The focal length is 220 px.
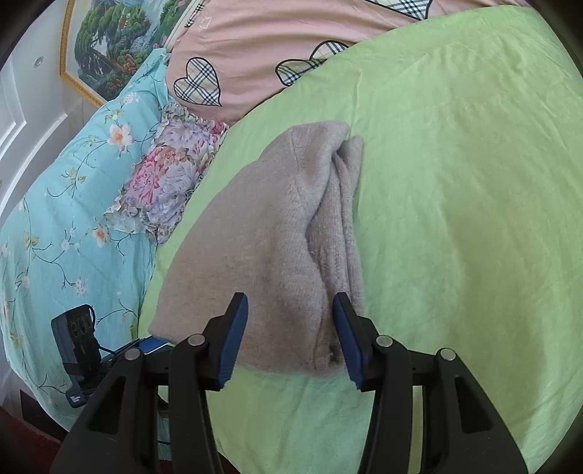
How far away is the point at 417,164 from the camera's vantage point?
0.587ft

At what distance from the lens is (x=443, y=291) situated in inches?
4.59

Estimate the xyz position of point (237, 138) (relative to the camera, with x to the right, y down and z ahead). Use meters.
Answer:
(-0.136, -0.268, 0.537)

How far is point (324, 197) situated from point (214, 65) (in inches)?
22.37

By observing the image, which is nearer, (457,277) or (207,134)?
(457,277)

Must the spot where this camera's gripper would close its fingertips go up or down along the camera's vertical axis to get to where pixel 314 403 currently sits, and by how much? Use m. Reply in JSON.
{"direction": "down", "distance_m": 0.077}

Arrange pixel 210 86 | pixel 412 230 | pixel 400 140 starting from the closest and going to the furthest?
1. pixel 412 230
2. pixel 400 140
3. pixel 210 86

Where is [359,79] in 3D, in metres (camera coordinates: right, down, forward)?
(0.118, -0.272, 0.295)

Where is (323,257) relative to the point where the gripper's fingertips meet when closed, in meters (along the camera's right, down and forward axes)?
(0.021, -0.025, 0.014)

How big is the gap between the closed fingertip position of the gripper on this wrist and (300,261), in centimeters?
2.6

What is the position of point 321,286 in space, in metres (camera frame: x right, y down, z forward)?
(0.019, 0.027, 0.130)

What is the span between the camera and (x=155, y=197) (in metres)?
0.554

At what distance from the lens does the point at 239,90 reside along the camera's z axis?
0.512m

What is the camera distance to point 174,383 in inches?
2.09

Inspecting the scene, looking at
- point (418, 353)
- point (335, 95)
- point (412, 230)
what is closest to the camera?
point (418, 353)

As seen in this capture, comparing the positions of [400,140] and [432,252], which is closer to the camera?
[432,252]

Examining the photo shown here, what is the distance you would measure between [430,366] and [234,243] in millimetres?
170

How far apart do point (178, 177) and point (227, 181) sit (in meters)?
0.249

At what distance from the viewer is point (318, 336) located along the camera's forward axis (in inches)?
4.51

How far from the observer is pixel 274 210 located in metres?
0.172

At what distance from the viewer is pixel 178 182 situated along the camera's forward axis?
1.944ft

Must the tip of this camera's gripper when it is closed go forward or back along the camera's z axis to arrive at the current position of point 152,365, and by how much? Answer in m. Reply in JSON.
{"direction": "back", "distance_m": 0.065}

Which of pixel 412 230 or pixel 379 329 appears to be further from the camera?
pixel 412 230

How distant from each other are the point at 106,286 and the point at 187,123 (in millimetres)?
564

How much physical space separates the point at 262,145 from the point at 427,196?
34.2 centimetres

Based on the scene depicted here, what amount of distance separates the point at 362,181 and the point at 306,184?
77 mm

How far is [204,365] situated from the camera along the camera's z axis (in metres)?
0.068
